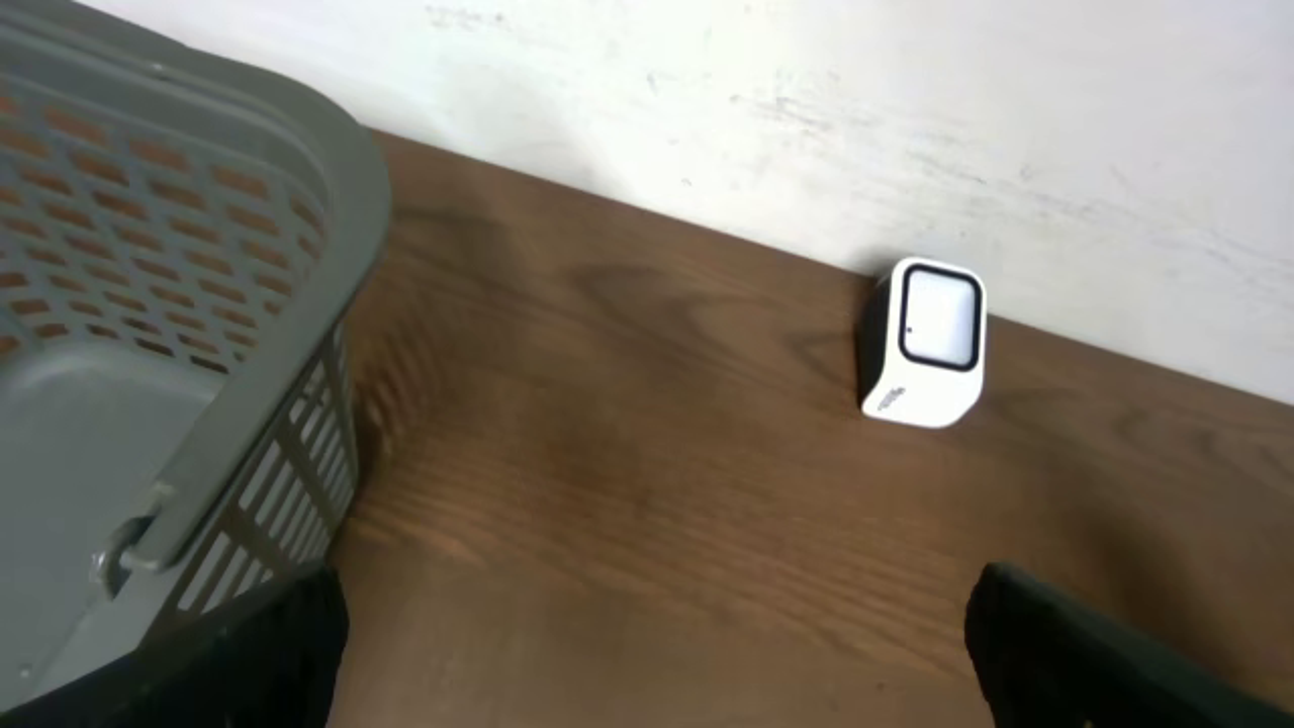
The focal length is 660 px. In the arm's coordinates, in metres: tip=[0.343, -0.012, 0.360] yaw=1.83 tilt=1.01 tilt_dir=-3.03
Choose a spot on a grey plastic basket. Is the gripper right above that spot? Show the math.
Grey plastic basket: at (195, 193)
Where the gripper would land: (509, 715)
Gap right in the image ≈ -0.185 m
Gap up in the image ≈ 0.211 m
Image right, in the arm's axes = (cos(yaw), sin(yaw)) = (cos(1.83), sin(1.83)) = (-0.256, 0.967)
Image up, in the arm's axes = (-sin(yaw), cos(yaw)) = (-0.967, -0.256)
Move = gap right · image right + gap up · image up = -0.185 · (-0.256, 0.967) + 0.211 · (-0.967, -0.256) = (-0.157, -0.233) m
New position = tip + move = (0.343, -0.012) + (-0.157, -0.233) = (0.186, -0.245) m
Length of the move = √((-0.157)² + (-0.233)²) = 0.281 m
Lined up (within 0.02 m)? 0.281 ≥ 0.02, so no
